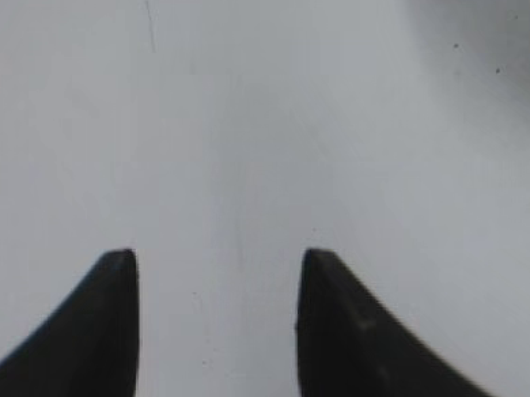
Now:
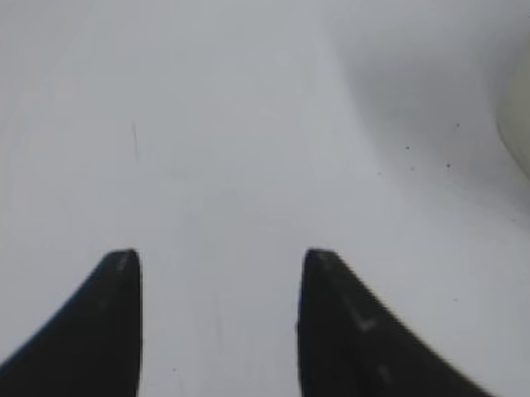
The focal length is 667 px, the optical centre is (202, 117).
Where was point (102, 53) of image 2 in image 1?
out of view
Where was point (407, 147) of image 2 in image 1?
[455, 45]
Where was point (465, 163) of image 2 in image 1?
[517, 69]
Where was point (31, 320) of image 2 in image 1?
[55, 237]
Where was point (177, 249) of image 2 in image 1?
[200, 164]
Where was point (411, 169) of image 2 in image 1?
[456, 74]
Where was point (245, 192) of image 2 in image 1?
[273, 97]
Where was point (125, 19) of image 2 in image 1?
out of view
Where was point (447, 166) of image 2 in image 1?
[497, 72]
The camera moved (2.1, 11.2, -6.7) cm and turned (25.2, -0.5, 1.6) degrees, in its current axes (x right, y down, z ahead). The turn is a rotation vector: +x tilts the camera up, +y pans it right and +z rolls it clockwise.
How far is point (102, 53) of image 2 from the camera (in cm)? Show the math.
In image 1: out of view, so can't triangulate
Depth by eye ≈ 54.9 cm
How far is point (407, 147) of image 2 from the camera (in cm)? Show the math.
In image 1: (455, 45)
Lens distortion: small
With the camera's turn undone = (455, 45) rotated by (-25.2, 0.5, -1.6) degrees = (477, 340)
Parallax in y = 340 - 147 = 193 px
Pixels from centre = 340 - 117 = 223 px
Depth = (focal length × move down - pixels from centre × move ahead) / parallax = (667 × 11.2 - 223 × (-6.7)) / 193 = (7470.4 - (-1494.1)) / 193 = 8964.5 / 193 = 46.4 cm
